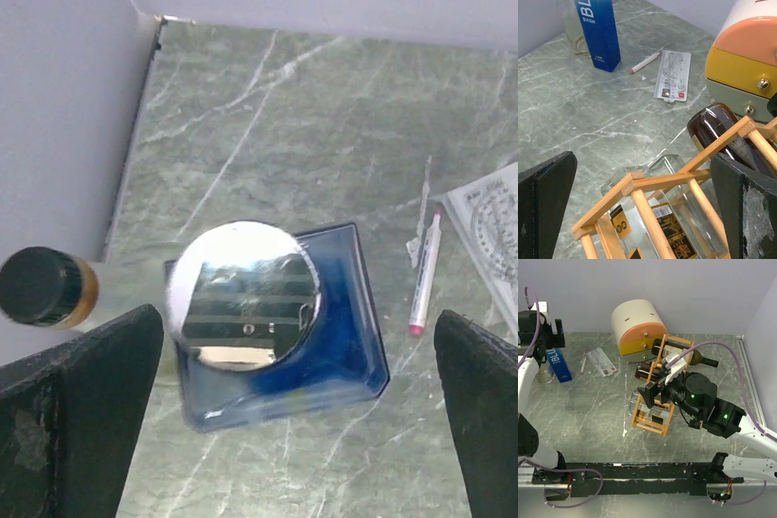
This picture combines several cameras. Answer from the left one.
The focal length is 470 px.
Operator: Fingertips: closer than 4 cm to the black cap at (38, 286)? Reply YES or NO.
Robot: NO
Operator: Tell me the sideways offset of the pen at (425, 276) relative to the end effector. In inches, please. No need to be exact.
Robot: Right by 4 in
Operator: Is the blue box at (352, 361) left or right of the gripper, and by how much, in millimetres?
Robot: Right by 17 mm
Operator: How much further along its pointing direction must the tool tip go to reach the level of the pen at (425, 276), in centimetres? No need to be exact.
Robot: 16 cm
